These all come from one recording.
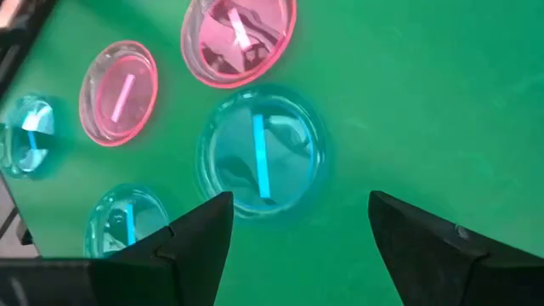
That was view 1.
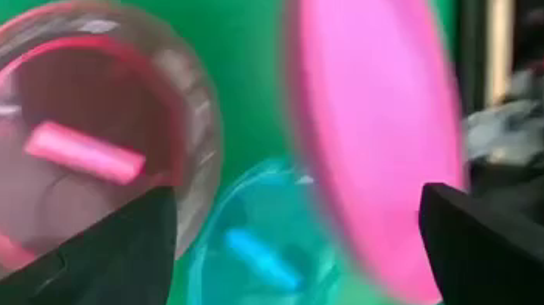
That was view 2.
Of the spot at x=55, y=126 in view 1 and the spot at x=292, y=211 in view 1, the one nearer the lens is the spot at x=292, y=211 in view 1.
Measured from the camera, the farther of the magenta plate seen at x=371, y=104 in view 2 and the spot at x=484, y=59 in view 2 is the spot at x=484, y=59 in view 2.
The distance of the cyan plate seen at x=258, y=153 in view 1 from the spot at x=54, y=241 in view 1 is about 378 millimeters.
